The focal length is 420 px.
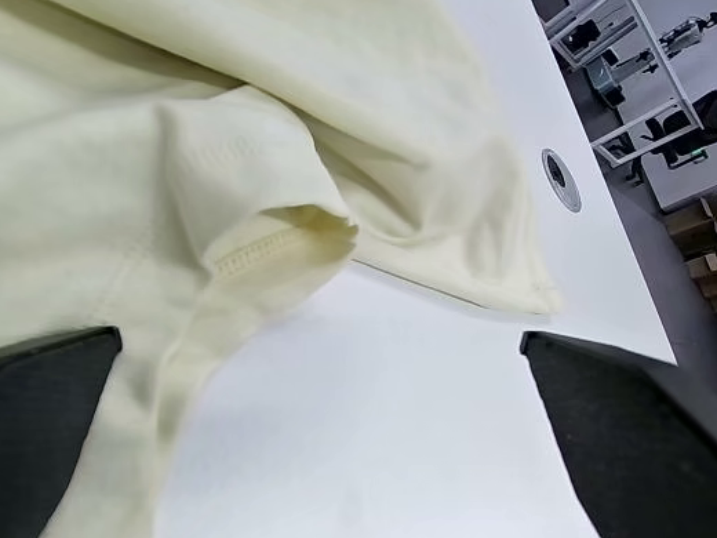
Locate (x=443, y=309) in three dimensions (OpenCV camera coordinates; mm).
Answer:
(39, 19, 195)

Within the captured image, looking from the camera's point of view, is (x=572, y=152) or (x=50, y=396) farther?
(x=572, y=152)

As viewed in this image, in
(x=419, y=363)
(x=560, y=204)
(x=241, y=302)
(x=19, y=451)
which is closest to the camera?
(x=19, y=451)

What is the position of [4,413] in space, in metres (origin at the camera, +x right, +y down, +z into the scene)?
(-0.053, 0.021, 0.057)

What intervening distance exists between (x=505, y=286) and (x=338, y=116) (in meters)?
0.132

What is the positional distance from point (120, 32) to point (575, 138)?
1.557ft

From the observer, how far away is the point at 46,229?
0.088 meters

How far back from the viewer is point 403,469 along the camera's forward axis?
0.471 feet

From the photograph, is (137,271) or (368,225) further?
(368,225)

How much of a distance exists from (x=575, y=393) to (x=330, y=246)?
0.085 metres

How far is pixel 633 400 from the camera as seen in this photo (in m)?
0.066

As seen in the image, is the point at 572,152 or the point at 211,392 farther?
the point at 572,152

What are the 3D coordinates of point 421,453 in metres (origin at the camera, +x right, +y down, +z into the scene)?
(0.023, 0.068, 0.152)

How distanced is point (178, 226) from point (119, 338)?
0.033 metres

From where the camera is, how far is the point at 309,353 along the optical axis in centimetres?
13.4

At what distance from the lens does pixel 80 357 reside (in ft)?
0.239

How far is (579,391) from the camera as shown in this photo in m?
0.081

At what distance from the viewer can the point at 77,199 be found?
0.094 m

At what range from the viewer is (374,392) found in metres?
0.149

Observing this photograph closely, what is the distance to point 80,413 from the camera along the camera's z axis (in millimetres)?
72

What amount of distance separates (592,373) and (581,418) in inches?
0.41

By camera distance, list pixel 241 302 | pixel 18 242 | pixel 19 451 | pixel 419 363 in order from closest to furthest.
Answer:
pixel 19 451
pixel 18 242
pixel 241 302
pixel 419 363

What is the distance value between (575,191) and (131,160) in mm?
394
